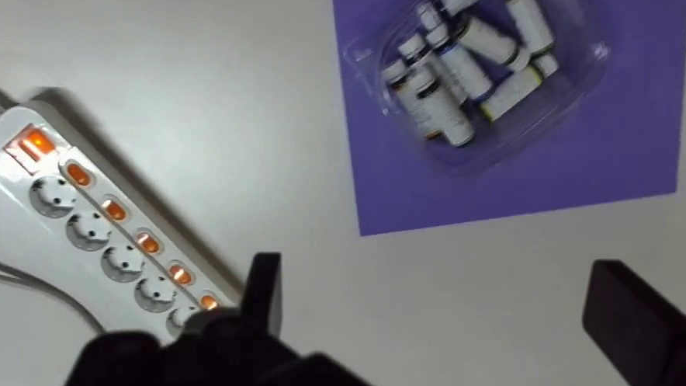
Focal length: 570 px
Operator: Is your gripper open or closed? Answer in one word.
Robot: Open
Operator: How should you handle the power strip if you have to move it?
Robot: Gently, without pressing switches or pulling the cord
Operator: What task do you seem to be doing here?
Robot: Possibly picking or placing small bottles
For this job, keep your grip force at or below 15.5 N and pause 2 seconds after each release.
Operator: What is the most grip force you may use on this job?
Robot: 15.5 N
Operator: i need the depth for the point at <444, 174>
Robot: About 55.9 cm.
